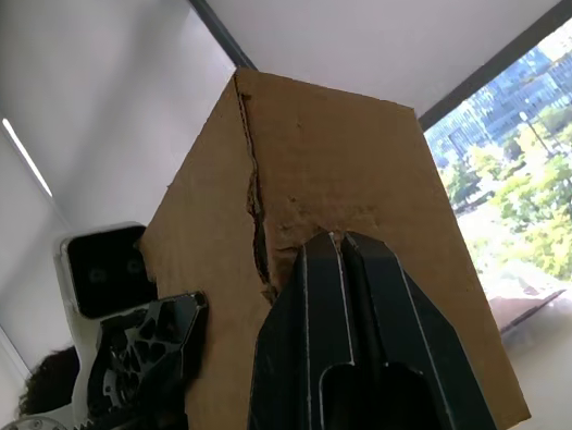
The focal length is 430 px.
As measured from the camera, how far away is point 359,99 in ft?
0.456

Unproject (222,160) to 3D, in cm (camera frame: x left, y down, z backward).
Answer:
(1.7, -1.5, -11.8)

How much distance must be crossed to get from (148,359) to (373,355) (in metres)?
0.108

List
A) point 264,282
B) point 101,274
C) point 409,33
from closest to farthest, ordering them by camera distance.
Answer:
point 264,282
point 101,274
point 409,33

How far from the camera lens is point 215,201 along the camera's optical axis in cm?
12.2

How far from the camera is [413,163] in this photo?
139mm

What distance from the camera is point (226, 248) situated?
11.8cm

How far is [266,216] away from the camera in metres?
0.100

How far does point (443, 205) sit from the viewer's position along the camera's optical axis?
0.455ft

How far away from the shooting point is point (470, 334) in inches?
4.75

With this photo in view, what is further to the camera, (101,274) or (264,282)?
(101,274)

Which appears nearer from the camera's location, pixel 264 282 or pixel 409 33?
pixel 264 282

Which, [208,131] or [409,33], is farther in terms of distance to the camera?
[409,33]

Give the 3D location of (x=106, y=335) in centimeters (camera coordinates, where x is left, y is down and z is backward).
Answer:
(7.4, 4.9, -17.9)

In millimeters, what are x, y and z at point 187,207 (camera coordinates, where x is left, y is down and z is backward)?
(32, -3, -143)

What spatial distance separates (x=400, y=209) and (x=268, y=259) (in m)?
0.048

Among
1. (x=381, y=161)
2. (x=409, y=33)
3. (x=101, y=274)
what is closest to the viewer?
(x=381, y=161)

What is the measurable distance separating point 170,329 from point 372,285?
0.305 ft

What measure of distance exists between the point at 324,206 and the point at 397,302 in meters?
0.042

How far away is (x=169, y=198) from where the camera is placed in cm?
16.2

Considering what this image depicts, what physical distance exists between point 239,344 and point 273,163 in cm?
4.8

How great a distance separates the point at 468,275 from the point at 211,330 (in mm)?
81

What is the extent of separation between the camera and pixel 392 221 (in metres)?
0.120
